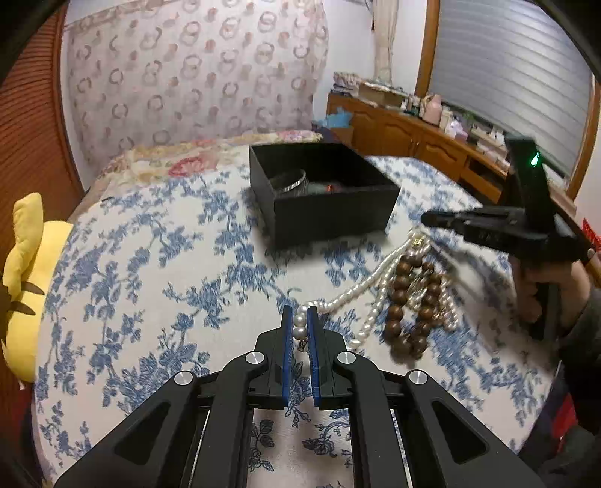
How far does the wooden cabinet near (424, 141) sit from the open black box near (331, 210)? -> 1461 mm.
Out of the wooden cabinet near (424, 141) and the blue-flowered bedspread near (150, 263), which is closer in? -> The blue-flowered bedspread.
Looking at this photo, is the point at (143, 354) farther from the camera than the open black box near (331, 210)? (Y/N) -> N.
How long would a straight line from the point at (133, 178) to the blue-flowered bedspread near (150, 263) be? -> 969 mm.
Tell which is farther away: the point at (133, 178) or the point at (274, 151). -> The point at (133, 178).
